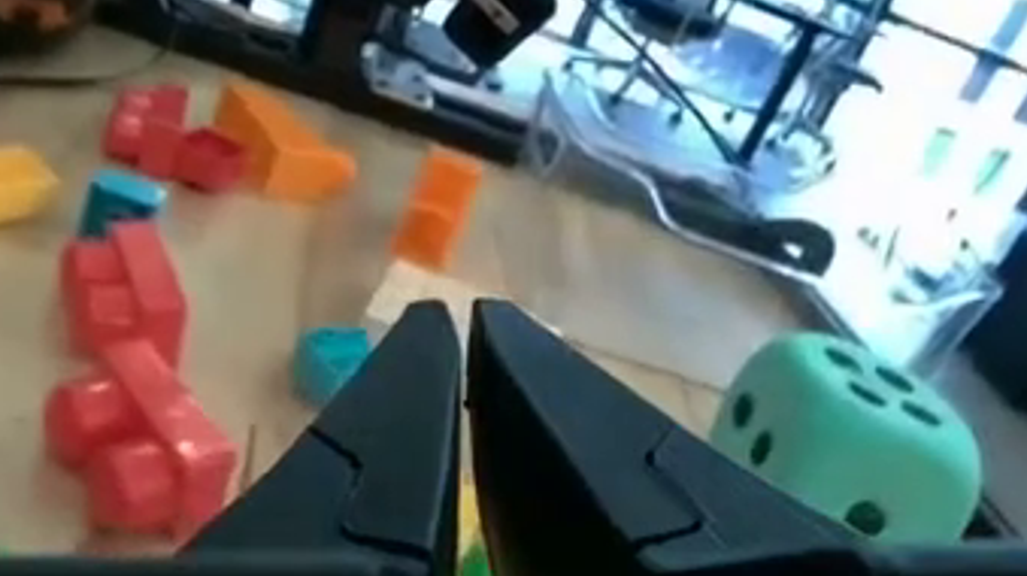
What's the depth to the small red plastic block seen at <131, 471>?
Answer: 29.5 cm
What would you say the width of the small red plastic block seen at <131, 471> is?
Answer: 2.7 cm
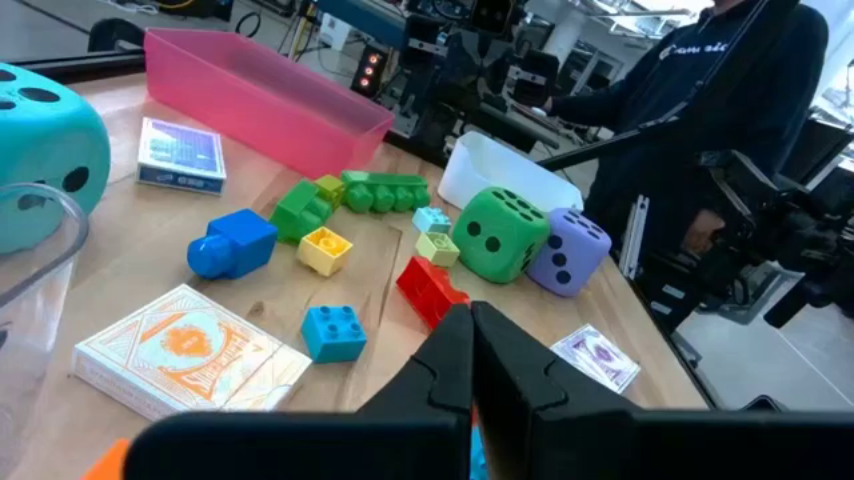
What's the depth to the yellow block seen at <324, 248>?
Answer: 34.6 cm
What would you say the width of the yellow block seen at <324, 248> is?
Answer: 3.6 cm
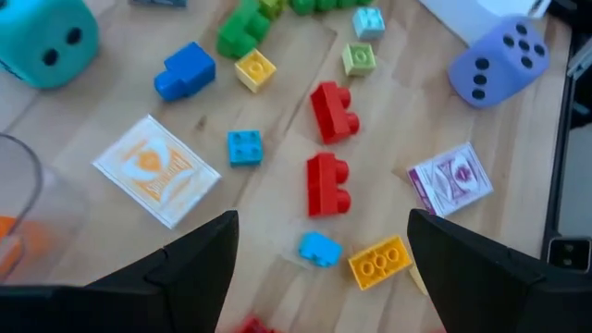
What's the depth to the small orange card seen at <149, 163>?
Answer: 27.3 cm
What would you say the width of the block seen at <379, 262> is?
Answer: 3.4 cm
